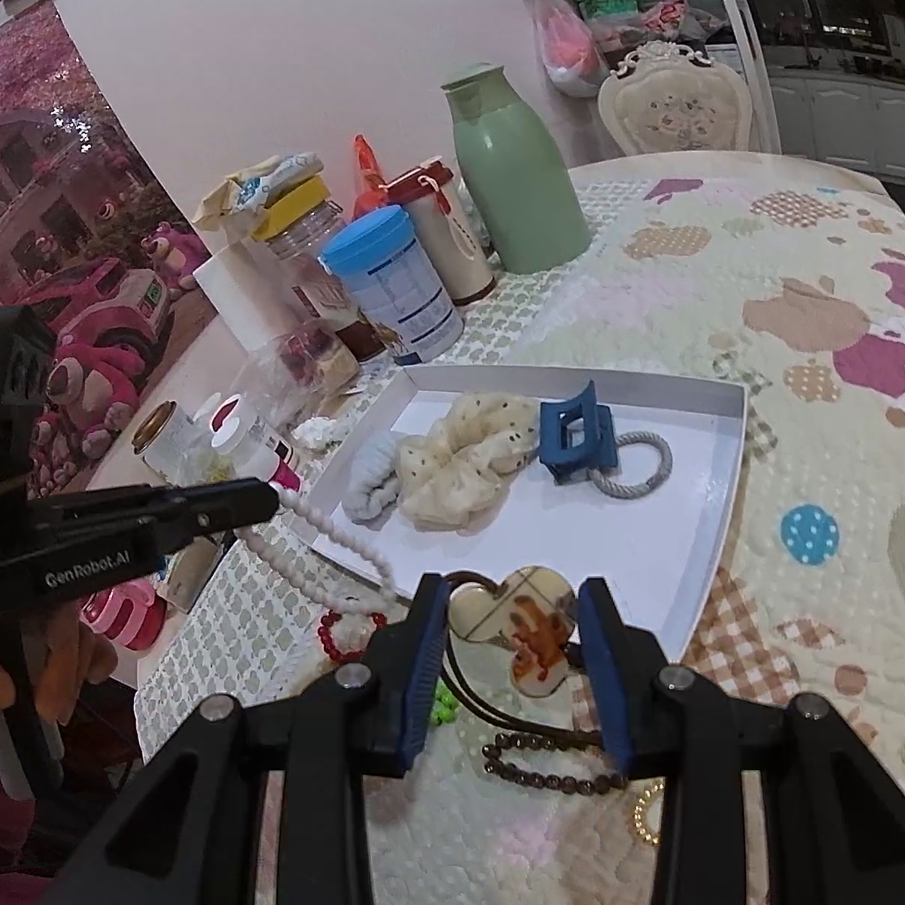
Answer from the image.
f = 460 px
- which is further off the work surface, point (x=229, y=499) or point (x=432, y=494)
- It's point (x=229, y=499).
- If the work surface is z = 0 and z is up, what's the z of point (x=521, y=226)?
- It's 6.7 centimetres up.
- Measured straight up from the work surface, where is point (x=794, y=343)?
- It's 0.0 centimetres up.
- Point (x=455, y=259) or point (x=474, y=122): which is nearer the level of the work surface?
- It's point (x=455, y=259).
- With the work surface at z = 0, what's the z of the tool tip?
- The drop is 14.6 centimetres.
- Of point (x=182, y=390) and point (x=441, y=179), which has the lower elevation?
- It's point (x=182, y=390).
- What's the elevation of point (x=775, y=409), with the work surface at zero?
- Its height is 0.0 centimetres.
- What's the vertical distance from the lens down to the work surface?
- The camera is at 26.1 centimetres.
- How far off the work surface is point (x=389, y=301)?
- Its height is 8.6 centimetres.
